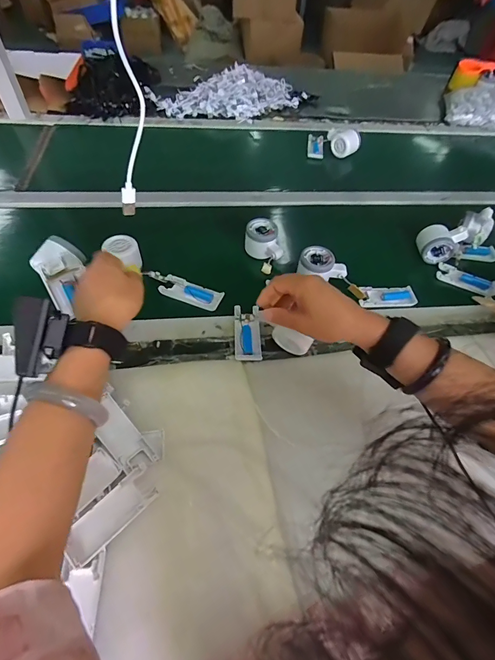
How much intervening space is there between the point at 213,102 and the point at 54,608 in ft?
3.491

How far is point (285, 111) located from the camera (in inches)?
40.86

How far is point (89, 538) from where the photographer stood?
343 mm

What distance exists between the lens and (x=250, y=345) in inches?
19.97

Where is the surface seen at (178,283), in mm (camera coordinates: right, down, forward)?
(-116, -78, 579)

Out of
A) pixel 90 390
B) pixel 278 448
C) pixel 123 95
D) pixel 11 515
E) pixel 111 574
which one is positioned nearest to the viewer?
pixel 11 515

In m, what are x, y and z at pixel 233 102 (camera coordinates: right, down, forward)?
(-0.039, -0.617, 0.932)

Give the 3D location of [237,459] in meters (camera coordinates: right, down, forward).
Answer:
(-0.012, 0.158, 0.420)

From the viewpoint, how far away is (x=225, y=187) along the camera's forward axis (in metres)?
1.061

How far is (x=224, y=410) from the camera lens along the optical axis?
45.4cm

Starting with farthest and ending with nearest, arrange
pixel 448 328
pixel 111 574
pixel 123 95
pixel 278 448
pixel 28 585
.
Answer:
pixel 123 95 → pixel 448 328 → pixel 278 448 → pixel 111 574 → pixel 28 585

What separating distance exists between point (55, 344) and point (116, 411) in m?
0.150

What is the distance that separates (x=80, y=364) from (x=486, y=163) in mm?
1344

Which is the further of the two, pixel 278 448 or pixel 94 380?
pixel 278 448

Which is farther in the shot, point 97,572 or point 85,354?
point 97,572

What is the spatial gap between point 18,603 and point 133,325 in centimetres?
36.4

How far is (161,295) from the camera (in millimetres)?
570

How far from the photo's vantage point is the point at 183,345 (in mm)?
518

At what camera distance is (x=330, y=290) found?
0.386 metres

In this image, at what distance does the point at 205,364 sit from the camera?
493 mm

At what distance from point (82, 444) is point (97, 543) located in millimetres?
130

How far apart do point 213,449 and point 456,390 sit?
279mm
